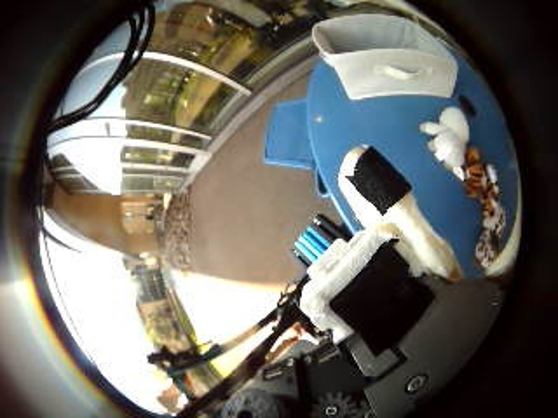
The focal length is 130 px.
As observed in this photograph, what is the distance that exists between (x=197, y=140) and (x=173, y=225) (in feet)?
11.847

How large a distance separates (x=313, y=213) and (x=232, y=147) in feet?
5.535

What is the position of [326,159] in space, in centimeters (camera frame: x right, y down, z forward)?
(13.6, -12.9, 34.1)

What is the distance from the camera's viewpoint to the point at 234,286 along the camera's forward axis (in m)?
1.971

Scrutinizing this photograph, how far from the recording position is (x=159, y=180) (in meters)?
2.928

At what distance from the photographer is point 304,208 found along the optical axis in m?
1.213

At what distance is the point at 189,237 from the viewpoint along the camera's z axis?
11.830 feet

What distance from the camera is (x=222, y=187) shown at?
2.169 metres

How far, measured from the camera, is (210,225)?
249.0 cm

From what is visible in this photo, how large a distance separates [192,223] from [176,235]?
145.7 cm

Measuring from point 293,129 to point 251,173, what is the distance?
100.7cm

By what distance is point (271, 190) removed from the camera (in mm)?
1462

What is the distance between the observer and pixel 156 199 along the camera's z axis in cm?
395.0

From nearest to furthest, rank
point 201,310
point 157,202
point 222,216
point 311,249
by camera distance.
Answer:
point 311,249 < point 222,216 < point 201,310 < point 157,202

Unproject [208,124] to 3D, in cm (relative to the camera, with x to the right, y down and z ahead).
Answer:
(-120.2, -141.9, 190.0)

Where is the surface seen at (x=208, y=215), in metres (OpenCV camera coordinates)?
(-1.438, 0.187, 2.556)

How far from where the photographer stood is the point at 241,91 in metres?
1.261

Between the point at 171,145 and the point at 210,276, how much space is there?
285.2 centimetres

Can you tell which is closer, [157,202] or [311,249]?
[311,249]

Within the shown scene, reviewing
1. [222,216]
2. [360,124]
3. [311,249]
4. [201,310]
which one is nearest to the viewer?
[360,124]

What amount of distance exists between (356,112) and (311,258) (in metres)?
0.462

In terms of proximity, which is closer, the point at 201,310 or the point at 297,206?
the point at 297,206
